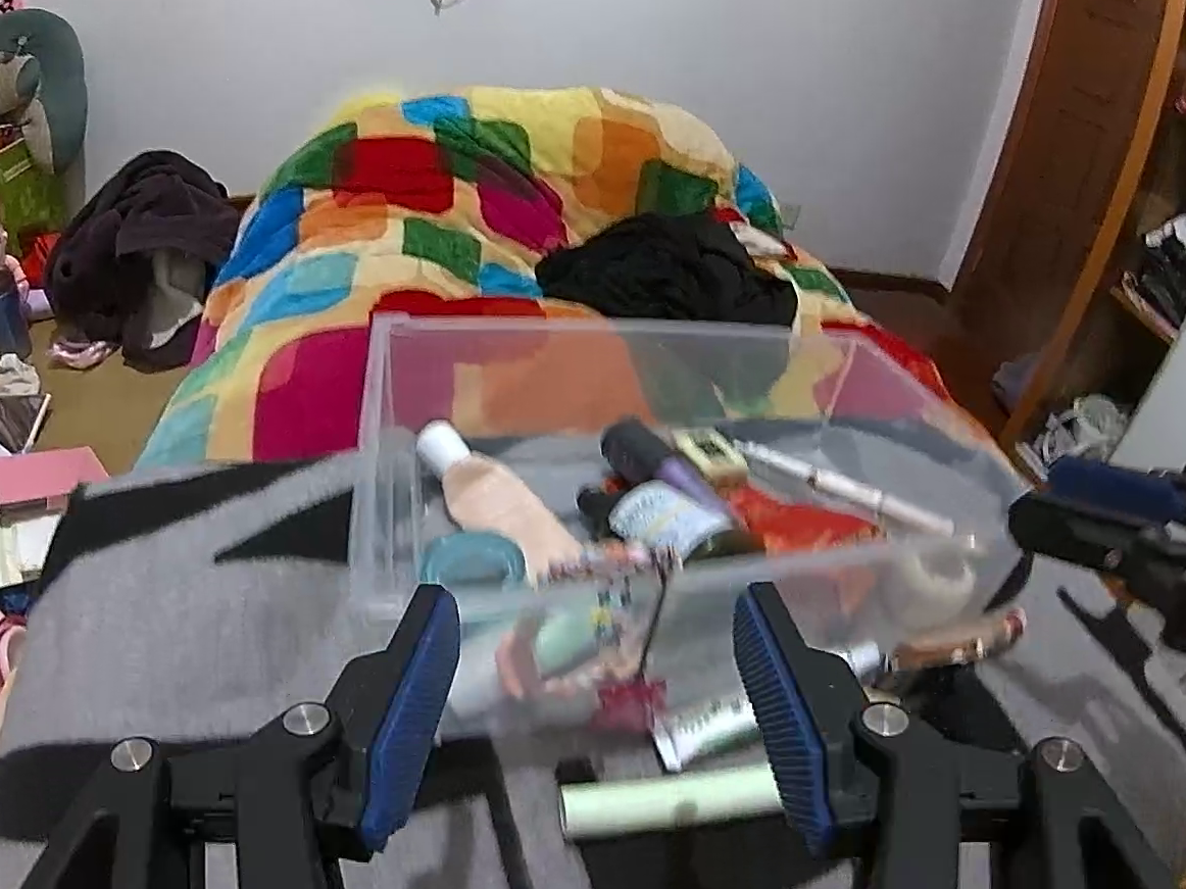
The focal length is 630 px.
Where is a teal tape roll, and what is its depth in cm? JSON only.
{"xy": [474, 562], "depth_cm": 21.9}
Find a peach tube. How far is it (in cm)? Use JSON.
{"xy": [499, 496], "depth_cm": 26.2}
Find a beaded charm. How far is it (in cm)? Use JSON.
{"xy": [611, 568], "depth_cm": 15.8}
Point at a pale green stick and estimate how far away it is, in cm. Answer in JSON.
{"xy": [668, 797], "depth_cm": 15.8}
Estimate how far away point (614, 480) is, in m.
0.304
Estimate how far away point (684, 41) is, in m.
1.512
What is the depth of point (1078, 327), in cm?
114.5
